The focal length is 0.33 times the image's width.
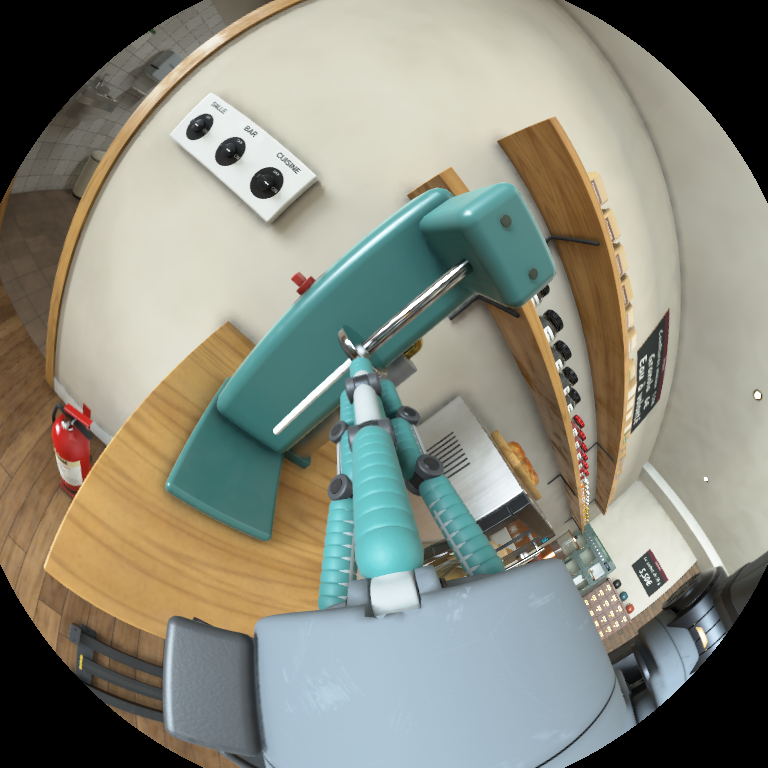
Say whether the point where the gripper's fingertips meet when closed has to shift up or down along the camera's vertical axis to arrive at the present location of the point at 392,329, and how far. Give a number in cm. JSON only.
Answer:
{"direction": "up", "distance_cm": 5.3}

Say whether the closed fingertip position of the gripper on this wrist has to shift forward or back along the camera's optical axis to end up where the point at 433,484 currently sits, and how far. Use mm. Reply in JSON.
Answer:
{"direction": "back", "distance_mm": 64}

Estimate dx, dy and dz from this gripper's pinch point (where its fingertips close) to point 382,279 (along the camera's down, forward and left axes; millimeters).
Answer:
(-120, 88, -10)

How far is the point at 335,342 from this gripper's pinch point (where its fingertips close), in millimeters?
137

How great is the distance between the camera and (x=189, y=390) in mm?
318

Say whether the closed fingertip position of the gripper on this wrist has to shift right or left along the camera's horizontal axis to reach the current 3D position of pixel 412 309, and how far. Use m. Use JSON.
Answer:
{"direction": "right", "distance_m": 0.036}

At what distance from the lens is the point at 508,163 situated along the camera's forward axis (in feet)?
1.359

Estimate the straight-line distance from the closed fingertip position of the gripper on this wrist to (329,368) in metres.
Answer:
0.146

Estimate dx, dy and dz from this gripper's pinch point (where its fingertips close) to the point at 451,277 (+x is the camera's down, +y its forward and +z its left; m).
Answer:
(-0.096, 0.023, -0.069)

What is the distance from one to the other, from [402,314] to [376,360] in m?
0.049

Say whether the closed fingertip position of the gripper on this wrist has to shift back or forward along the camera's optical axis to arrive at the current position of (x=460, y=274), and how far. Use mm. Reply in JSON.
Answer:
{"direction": "forward", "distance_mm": 22}

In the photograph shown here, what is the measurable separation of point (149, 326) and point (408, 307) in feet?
2.345

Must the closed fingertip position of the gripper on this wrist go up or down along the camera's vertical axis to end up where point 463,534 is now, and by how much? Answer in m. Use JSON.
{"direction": "down", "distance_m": 0.056}

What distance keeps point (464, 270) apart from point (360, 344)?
0.367 ft

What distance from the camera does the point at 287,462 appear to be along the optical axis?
41.3cm

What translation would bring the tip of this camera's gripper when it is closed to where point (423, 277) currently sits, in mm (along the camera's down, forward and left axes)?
(-126, 93, -56)

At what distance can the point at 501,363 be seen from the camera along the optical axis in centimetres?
71.6

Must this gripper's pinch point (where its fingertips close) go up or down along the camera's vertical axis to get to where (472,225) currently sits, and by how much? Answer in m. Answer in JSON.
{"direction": "up", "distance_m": 0.118}

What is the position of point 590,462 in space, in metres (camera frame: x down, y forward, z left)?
(0.522, 1.256, -1.374)

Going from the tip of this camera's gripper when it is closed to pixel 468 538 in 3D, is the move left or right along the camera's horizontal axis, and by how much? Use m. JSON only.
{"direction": "right", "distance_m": 0.047}
